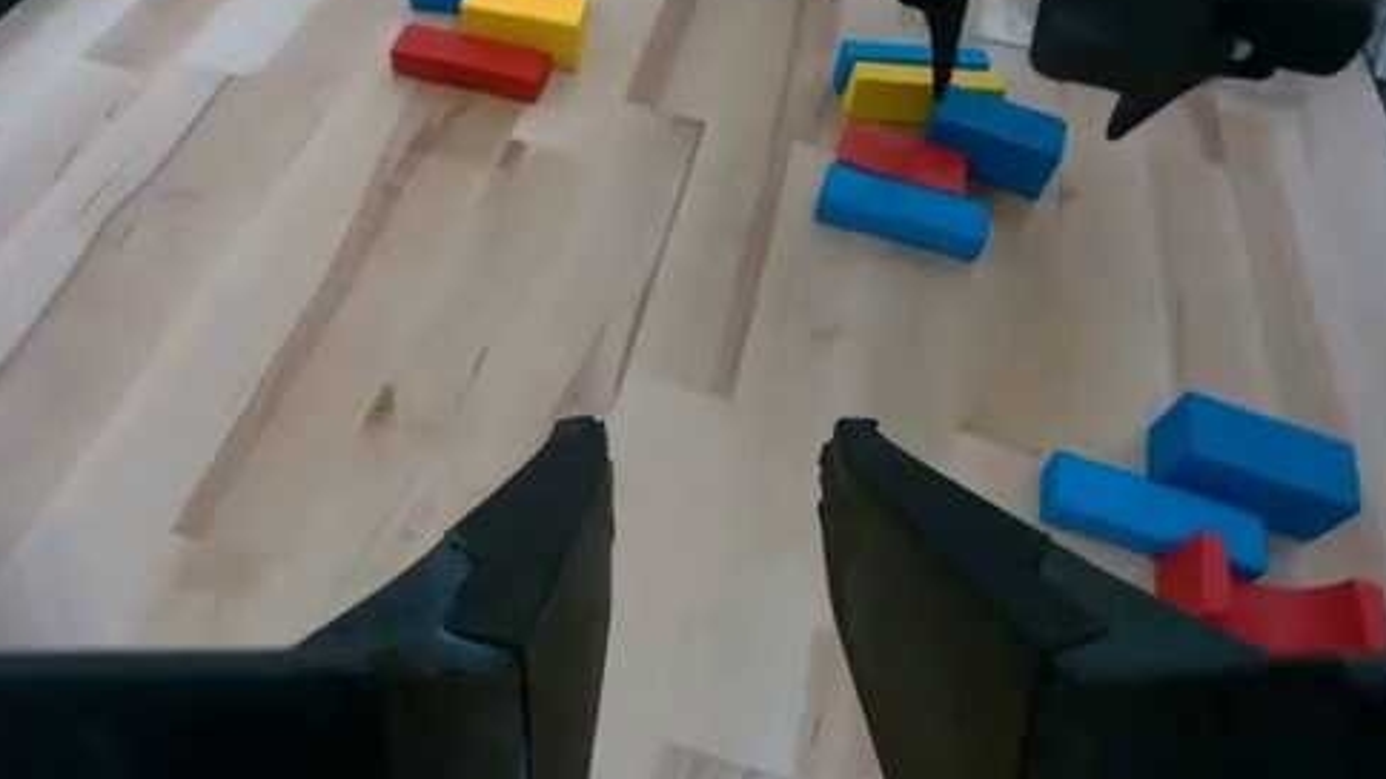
The horizontal direction the red block at pixel (x=445, y=58) must move in the image to reach the blue block at pixel (x=1229, y=451) is right.
Carrying the yellow block at pixel (x=516, y=12) to the blue block at pixel (x=1229, y=451) means a horizontal move to the right in the frame.
